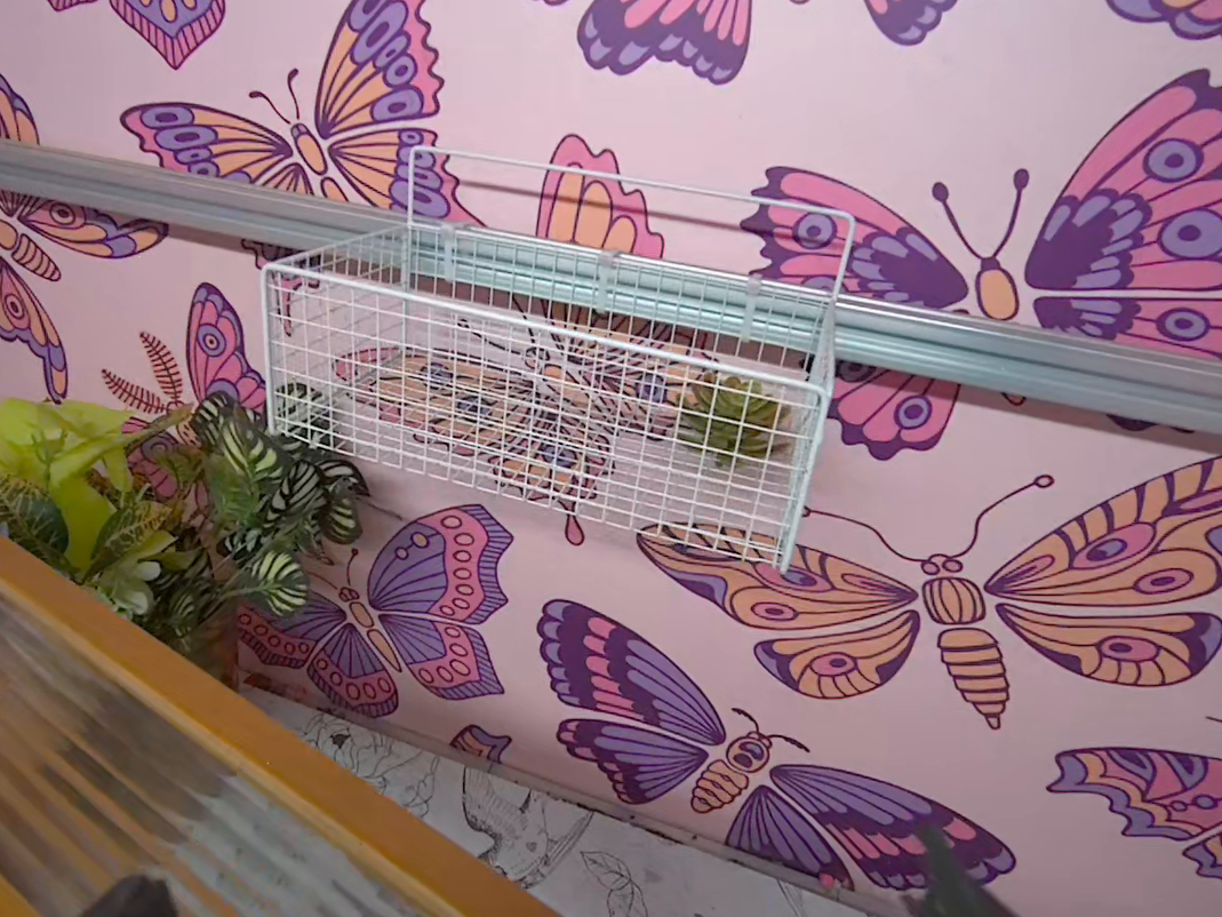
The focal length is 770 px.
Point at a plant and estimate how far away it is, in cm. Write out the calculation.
Pixel: (158, 519)
Endpoints: (24, 400), (309, 585)
Span in the image = √((309 − 24)² + (585 − 400)²) = 340 px
True span ≈ 21.6 cm
Depth = focal length × true span / span in the image = 770 × 21.6 / 340 = 48.9 cm
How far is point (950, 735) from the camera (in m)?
0.551
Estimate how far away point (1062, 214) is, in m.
0.419
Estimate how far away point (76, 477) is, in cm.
49.0
